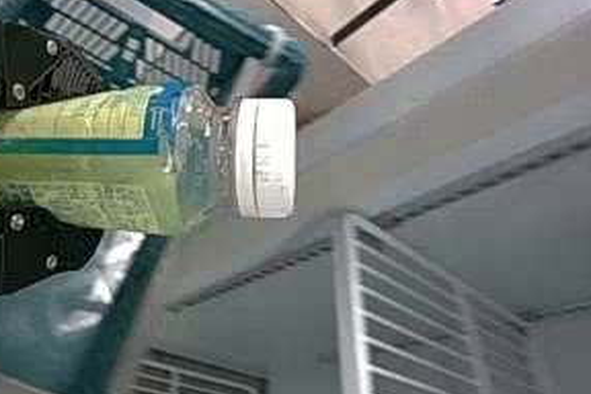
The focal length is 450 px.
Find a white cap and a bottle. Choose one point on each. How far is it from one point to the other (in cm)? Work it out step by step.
White cap: pixel (265, 165), depth ≈ 14.1 cm
Bottle: pixel (136, 159), depth ≈ 13.5 cm
Gap across the image ≈ 3.9 cm
Depth gap = 14.1 - 13.5 = 0.6 cm
Total distance = √(gap across the image² + depth gap²) = √(3.9² + 0.6²) = 3.9 cm
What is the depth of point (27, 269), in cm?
14.0
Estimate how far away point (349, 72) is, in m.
1.18
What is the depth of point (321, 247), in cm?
38.6
